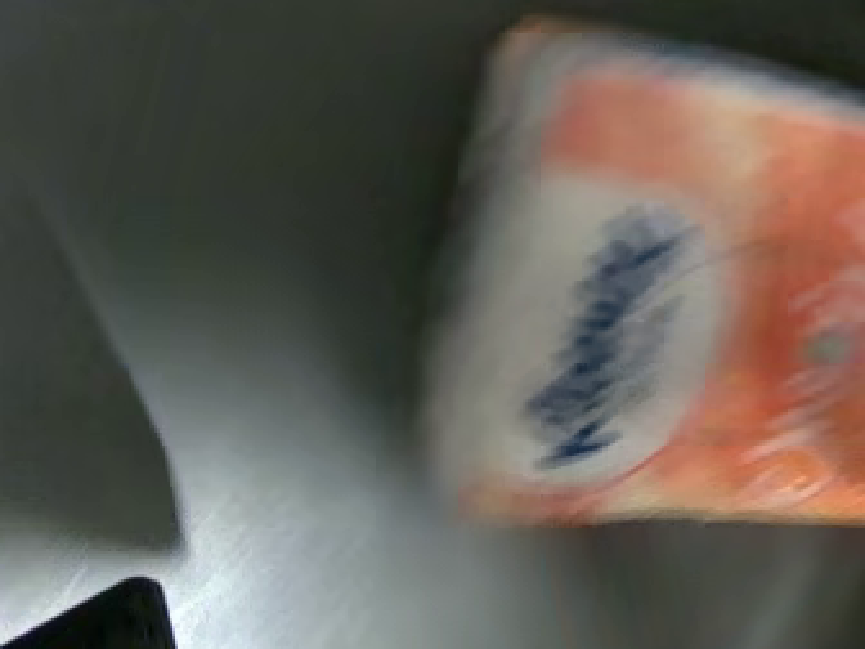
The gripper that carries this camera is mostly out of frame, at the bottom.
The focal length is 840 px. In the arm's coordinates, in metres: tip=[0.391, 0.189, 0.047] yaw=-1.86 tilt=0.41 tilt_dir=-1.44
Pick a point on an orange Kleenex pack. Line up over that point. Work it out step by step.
Orange Kleenex pack: pixel (760, 258)
Going straight down, the gripper lands at: (474, 527)
Gap right in the image ≈ 0.029 m
Gap up in the image ≈ 0.041 m
Image right, in the arm's axes = (cos(yaw), sin(yaw)) = (cos(-1.86), sin(-1.86)) = (-0.285, -0.958)
Image up, in the arm's axes = (-sin(yaw), cos(yaw)) = (0.958, -0.285)
Move = gap right × image right + gap up × image up = 0.029 × (-0.285, -0.958) + 0.041 × (0.958, -0.285) = (0.031, -0.039) m
Target = tip + move = (0.391, 0.189) + (0.031, -0.039) = (0.422, 0.150) m
Length of the move = √(0.031² + (-0.039)²) = 0.050 m
Lined up before moving (within 0.02 m)? 0.050 ≥ 0.02, so no
